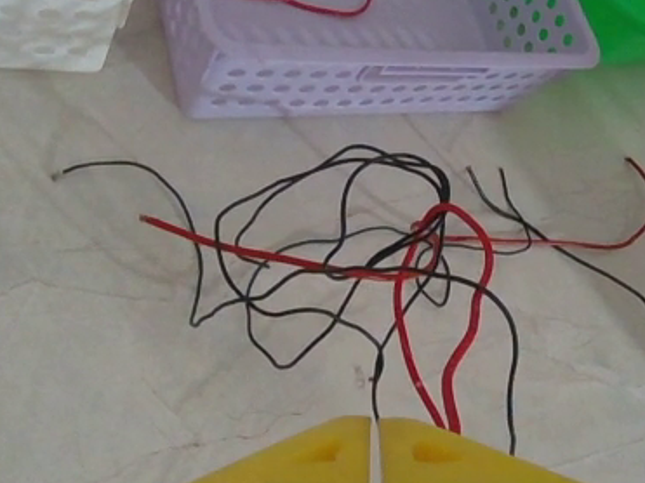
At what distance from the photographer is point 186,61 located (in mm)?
347

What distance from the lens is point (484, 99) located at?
0.441m

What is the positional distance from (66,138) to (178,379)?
0.130 m

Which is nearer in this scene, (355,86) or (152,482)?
(152,482)

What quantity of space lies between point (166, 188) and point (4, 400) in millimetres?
121

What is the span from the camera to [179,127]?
0.368m

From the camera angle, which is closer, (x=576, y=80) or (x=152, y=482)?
(x=152, y=482)

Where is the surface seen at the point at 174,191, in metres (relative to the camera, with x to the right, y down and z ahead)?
(-0.075, -0.026, 0.353)

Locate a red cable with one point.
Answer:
(402, 327)

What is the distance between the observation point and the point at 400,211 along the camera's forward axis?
407mm

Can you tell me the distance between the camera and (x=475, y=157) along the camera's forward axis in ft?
1.468

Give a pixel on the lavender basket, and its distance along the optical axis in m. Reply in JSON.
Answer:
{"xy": [348, 89], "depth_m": 0.365}

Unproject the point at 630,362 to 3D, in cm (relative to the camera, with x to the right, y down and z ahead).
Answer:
(20.1, 7.9, 43.8)

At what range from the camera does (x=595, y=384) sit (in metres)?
0.420

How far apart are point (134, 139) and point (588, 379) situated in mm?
303

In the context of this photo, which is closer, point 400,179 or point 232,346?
point 232,346

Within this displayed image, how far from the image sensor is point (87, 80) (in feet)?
1.168

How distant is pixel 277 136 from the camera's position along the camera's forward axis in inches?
15.37

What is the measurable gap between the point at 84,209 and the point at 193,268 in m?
0.059
